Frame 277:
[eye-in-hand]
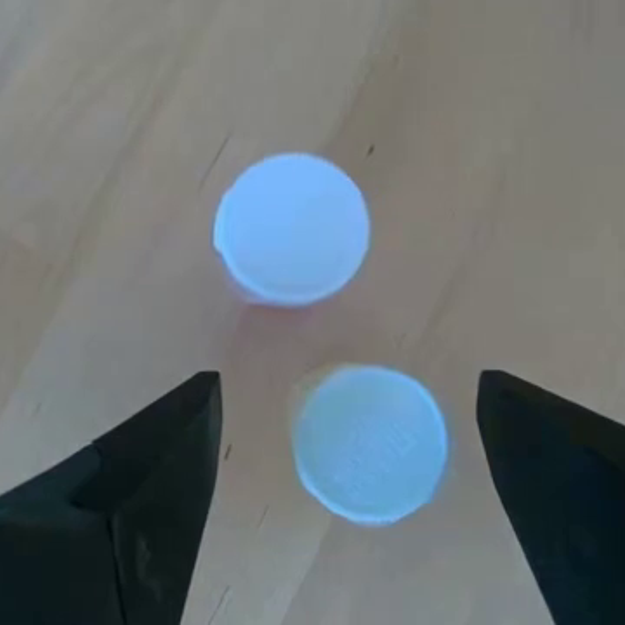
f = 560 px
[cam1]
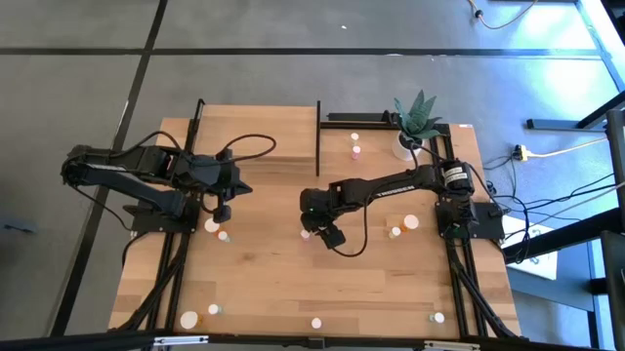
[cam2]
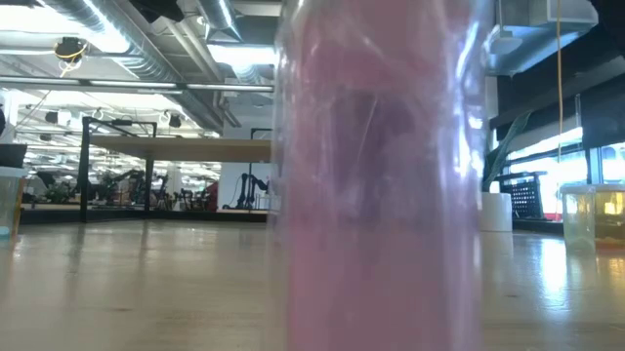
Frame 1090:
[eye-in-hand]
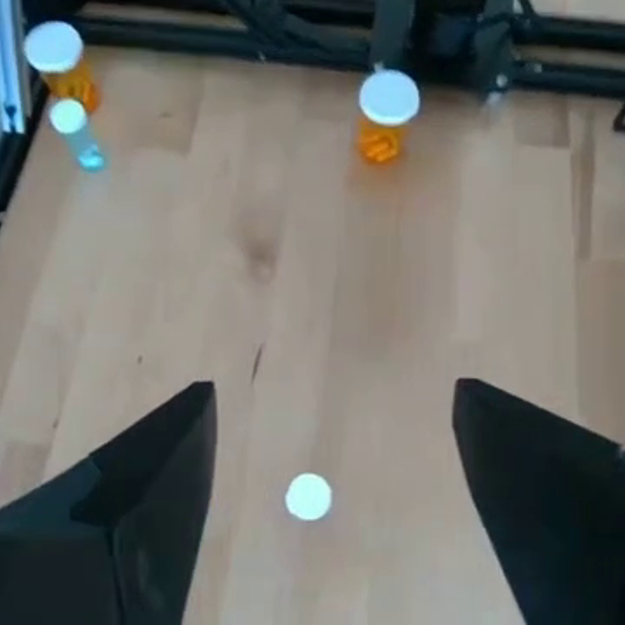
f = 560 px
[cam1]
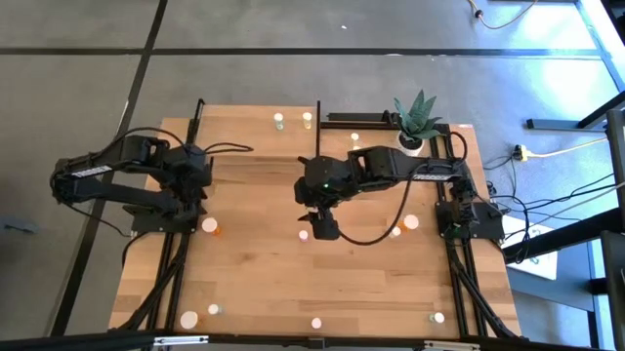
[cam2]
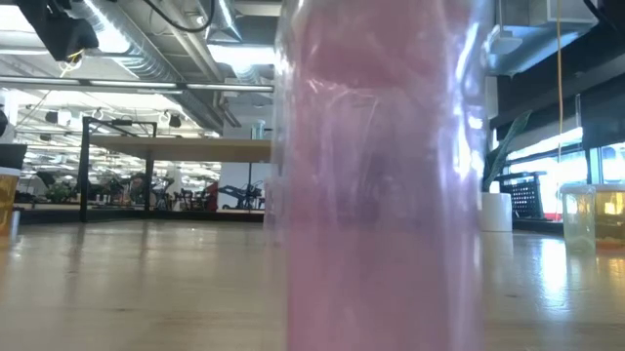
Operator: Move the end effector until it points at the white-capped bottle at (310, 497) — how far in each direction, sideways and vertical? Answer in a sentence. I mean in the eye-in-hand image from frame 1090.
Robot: In the plane perpendicular to the gripper's axis, the tool must move to align with the white-capped bottle at (310, 497) by 0.0 inches left and 6.5 inches down.
